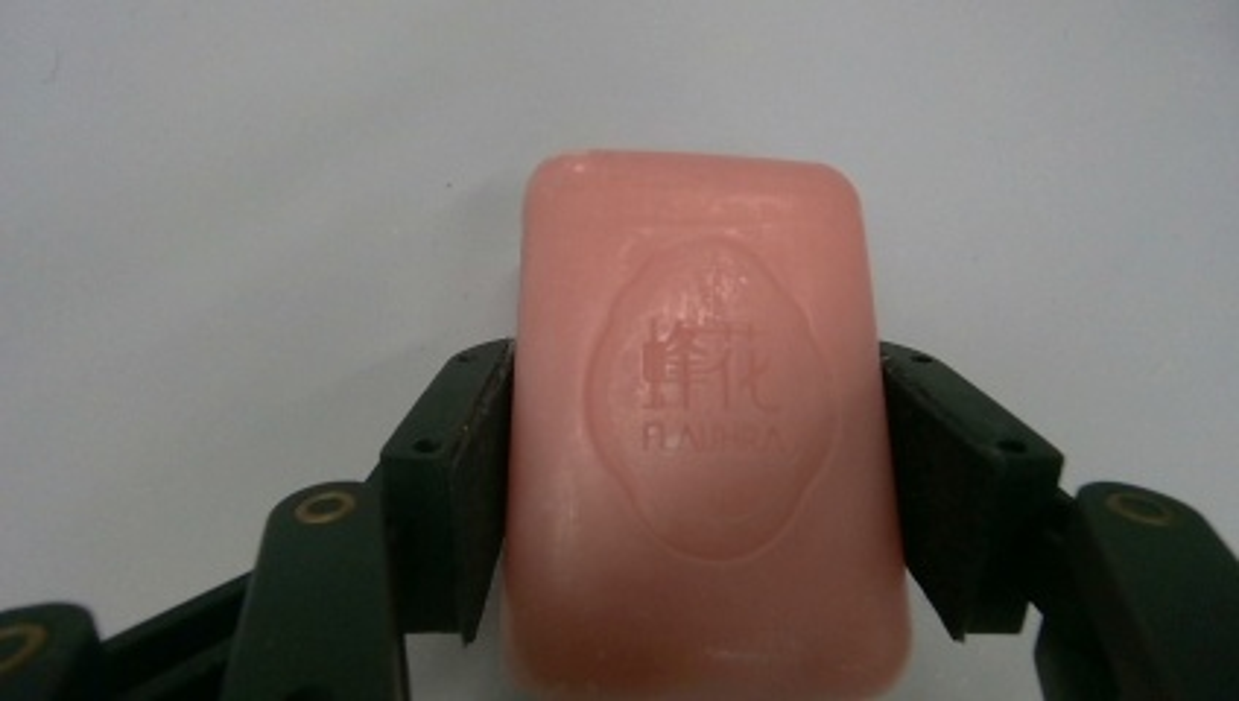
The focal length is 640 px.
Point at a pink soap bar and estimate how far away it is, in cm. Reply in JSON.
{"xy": [702, 565], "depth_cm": 7.7}
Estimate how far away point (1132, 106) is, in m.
0.140
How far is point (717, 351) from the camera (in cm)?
8.2
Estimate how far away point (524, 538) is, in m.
0.078
